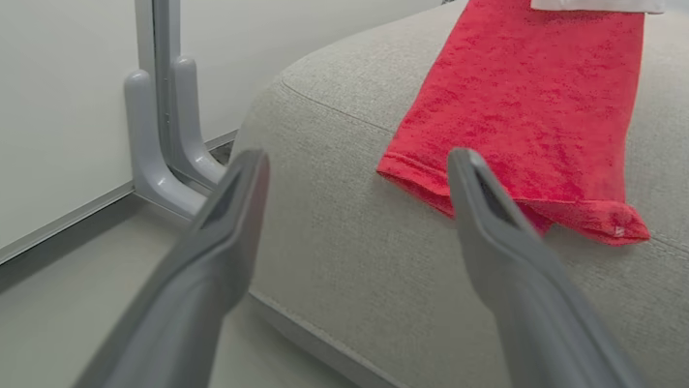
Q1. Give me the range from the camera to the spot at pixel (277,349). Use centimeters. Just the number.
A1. 59.9

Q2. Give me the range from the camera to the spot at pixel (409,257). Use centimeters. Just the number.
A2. 36.8

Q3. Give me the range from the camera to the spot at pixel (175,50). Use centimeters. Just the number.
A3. 65.1

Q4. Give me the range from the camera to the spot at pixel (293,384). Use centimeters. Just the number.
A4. 56.5

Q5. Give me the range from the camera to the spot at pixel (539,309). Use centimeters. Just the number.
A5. 6.4

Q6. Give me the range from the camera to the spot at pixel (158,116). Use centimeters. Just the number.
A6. 68.4

